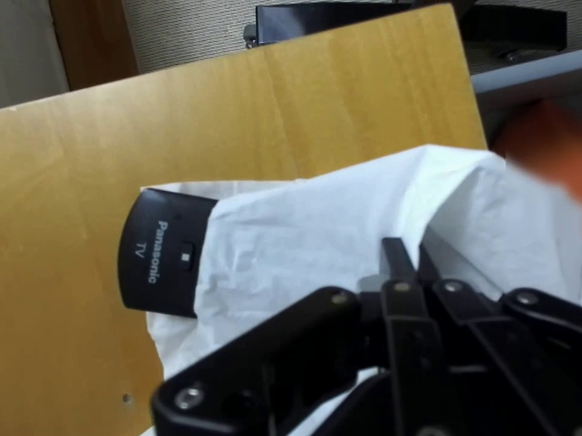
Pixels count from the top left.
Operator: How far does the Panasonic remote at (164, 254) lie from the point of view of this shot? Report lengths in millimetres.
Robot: 184 millimetres.
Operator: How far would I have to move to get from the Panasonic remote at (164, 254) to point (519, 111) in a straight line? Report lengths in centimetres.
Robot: 37.8 centimetres.
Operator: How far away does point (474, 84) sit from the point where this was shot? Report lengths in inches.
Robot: 11.2 inches.
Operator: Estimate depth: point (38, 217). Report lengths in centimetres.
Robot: 20.6 centimetres.
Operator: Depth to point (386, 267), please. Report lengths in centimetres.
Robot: 14.9 centimetres.
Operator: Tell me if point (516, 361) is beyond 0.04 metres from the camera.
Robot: Yes.
